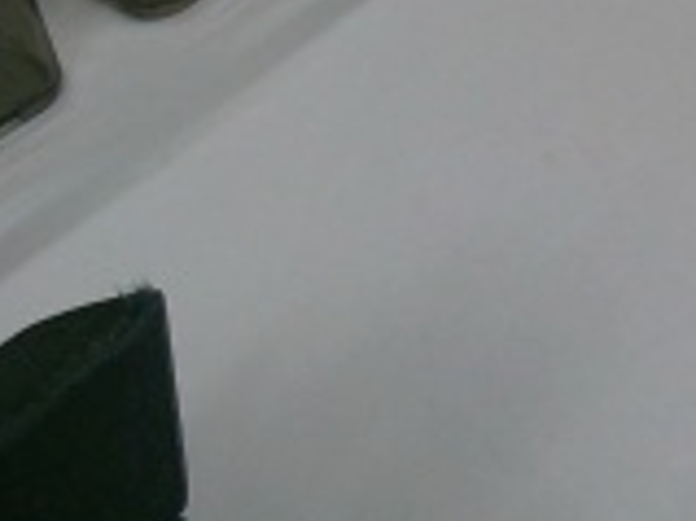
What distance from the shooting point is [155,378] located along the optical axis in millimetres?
85

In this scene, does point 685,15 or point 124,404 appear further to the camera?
point 685,15

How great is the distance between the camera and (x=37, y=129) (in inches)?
8.39

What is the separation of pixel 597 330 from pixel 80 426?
0.112 metres

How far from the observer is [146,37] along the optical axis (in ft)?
0.757

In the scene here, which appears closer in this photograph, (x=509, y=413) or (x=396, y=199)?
(x=509, y=413)

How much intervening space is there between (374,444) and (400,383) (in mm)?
12

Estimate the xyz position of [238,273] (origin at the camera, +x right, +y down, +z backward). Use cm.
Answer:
(-1.9, 0.2, -18.4)

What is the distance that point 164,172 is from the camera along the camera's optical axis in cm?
20.3

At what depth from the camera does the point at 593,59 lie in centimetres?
21.6

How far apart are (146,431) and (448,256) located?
0.347 feet

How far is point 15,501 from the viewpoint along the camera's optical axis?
0.227 ft

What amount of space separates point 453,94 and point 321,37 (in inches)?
1.43

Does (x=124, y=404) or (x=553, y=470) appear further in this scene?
(x=553, y=470)

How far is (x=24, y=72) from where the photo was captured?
209 mm

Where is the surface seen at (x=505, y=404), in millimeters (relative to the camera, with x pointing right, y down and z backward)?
(27, 25, -160)

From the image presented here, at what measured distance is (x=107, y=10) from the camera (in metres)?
0.237

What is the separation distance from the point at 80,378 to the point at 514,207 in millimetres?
126

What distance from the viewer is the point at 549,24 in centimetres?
22.4

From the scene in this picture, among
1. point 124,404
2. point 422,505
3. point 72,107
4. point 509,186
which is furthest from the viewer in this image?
point 72,107

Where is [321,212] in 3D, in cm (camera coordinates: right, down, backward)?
(-0.4, -0.9, -19.2)

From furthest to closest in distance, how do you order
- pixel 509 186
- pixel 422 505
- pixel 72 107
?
pixel 72 107, pixel 509 186, pixel 422 505

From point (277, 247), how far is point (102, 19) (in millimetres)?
83
